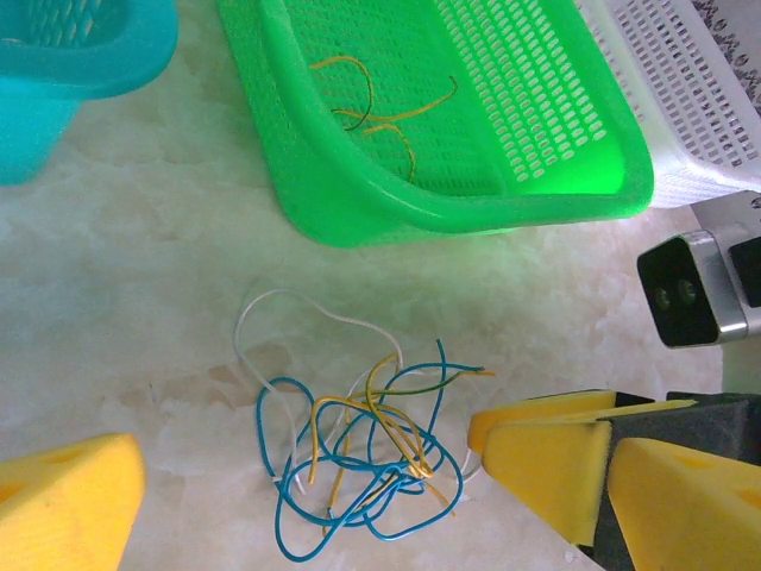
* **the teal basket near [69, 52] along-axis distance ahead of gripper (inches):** 2.3
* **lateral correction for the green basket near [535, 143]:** right
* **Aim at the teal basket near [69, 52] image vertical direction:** up
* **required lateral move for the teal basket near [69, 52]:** left
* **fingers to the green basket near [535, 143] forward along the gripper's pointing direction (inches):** 11.7
